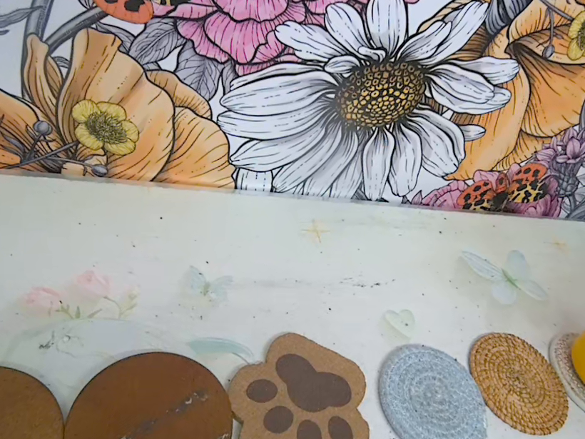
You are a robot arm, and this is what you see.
Measured from the camera, point (22, 179) is 49.4 centimetres away.
Measured from the camera, point (342, 98) is 53.6 centimetres away.
Measured from the camera, point (397, 125) is 57.2 centimetres away.
Measured from the camera, point (220, 395) is 36.6 centimetres away.
Measured from the camera, point (515, 253) is 61.4 centimetres away.
Measured from the camera, point (415, 87) is 54.3 centimetres away.
